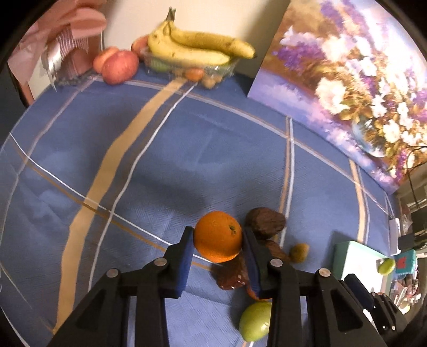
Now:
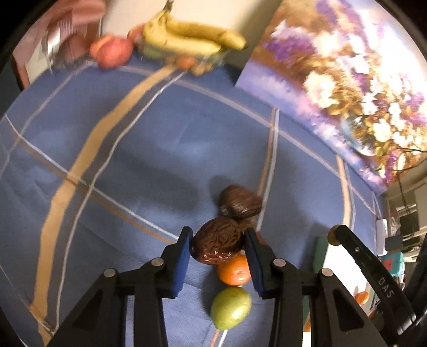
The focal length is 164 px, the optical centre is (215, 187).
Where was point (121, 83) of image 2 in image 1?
[131, 99]
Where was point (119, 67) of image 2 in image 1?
[127, 82]
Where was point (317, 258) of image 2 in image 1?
[336, 267]
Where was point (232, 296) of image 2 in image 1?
[260, 310]
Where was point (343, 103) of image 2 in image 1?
[353, 108]
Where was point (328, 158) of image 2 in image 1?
[342, 163]
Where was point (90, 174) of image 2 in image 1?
[109, 199]
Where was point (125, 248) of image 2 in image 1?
hidden
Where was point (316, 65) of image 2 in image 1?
[326, 71]
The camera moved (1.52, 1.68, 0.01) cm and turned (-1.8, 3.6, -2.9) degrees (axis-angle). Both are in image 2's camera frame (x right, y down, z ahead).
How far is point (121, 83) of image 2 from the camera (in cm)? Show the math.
Match in image 1: (131, 99)
Lens distortion: too large to triangulate
Depth ≈ 20.2 cm
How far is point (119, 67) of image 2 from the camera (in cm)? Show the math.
Match in image 1: (127, 82)
Lens distortion: too large to triangulate
Depth ≈ 21.6 cm
